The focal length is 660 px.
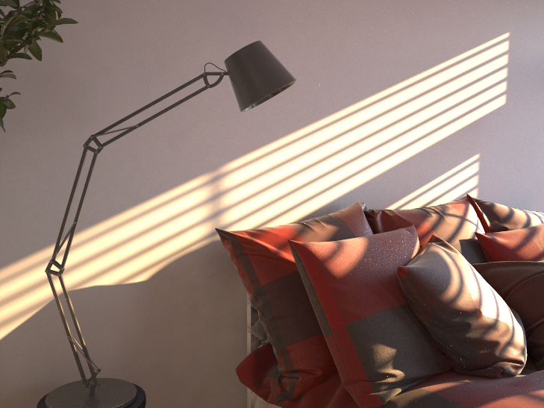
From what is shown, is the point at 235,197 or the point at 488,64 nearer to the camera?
the point at 235,197

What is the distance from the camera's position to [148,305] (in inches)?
99.0

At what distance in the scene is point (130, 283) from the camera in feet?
8.10

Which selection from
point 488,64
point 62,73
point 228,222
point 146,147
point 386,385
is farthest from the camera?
point 488,64

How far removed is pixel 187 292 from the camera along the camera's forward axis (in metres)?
2.60

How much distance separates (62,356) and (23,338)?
0.15 metres

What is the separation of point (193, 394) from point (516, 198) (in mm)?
2139

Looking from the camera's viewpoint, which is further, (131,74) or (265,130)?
(265,130)

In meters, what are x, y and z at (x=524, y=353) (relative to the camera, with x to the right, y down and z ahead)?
(0.89, 0.53, 2.29)

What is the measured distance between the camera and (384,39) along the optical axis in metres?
3.02

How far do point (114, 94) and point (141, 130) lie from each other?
159 millimetres

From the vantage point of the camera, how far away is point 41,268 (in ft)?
7.50

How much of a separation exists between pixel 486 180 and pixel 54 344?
233cm

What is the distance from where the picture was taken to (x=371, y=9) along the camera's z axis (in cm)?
296

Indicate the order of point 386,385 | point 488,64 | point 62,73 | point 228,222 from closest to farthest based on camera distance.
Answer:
point 386,385 < point 62,73 < point 228,222 < point 488,64

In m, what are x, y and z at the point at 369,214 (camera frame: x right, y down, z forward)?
(0.42, 0.04, 2.81)

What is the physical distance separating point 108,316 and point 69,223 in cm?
37

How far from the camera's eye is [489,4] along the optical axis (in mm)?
3386

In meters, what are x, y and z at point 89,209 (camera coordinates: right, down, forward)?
(-0.64, 0.02, 2.35)

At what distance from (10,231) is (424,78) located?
199 centimetres

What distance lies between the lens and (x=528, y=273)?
2.63m

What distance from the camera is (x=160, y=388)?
2578mm

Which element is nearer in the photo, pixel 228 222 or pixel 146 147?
pixel 146 147
